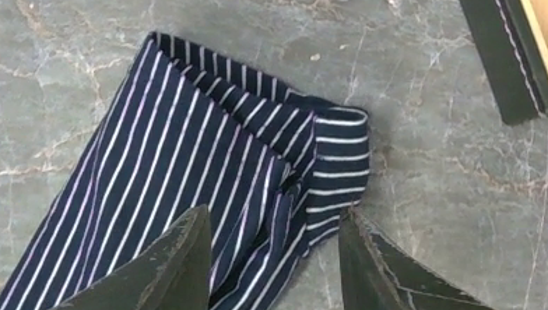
Straight-line distance, the surface at [122, 91] to the surface at [323, 172]: 8.8 centimetres.
Seen from the camera, the surface at [414, 238] lies at a depth of 23.9 centimetres.
The 3D distance between the surface at [421, 137] and the surface at [11, 257] comes to 17.9 centimetres.
Between the surface at [218, 185] and the surface at [414, 238], the distance is 8.0 centimetres.
Looking through the camera, the surface at [218, 185] is about 23.5 centimetres away.
